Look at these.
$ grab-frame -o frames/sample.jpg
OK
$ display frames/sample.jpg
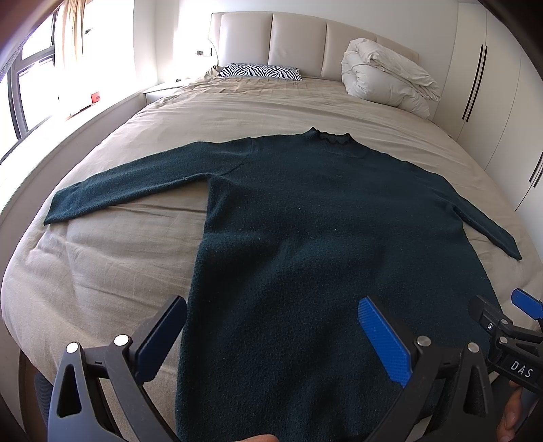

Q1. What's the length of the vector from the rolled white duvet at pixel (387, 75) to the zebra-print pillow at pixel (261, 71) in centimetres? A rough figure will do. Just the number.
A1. 86

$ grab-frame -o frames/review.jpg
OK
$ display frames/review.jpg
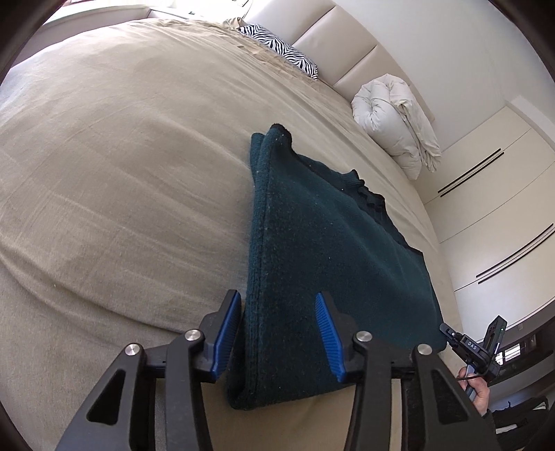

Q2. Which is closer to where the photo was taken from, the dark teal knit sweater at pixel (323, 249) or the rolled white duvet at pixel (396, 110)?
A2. dark teal knit sweater

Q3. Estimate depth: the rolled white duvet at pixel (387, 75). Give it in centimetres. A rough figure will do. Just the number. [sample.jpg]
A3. 83

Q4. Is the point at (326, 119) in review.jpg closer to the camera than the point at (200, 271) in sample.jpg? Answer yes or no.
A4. No.

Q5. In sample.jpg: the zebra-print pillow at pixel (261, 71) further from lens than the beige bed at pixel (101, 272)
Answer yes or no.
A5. Yes.

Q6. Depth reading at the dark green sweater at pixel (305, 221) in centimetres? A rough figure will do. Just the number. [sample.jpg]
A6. 25

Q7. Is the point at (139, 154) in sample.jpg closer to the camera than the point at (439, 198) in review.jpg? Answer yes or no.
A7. Yes.

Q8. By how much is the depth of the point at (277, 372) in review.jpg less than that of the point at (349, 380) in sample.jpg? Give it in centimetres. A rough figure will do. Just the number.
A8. 4

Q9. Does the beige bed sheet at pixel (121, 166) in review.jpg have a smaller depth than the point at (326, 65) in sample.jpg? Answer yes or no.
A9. Yes.

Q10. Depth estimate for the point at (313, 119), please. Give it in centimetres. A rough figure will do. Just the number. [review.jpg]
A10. 42

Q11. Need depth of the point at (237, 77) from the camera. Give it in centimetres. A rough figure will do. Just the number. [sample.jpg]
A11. 113

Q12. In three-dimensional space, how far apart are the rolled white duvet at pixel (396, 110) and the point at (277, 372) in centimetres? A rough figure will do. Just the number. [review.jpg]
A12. 132

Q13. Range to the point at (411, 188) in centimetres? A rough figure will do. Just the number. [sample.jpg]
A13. 33

